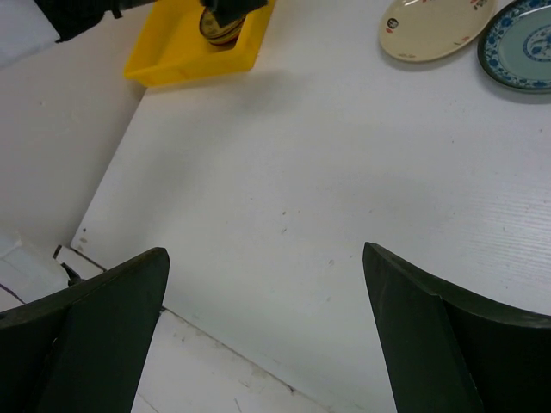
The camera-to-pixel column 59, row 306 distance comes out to eight centimetres.
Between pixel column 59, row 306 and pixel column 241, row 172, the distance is fifty centimetres.
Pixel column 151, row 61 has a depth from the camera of eighty-five centimetres.
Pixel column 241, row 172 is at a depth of fifty-eight centimetres.
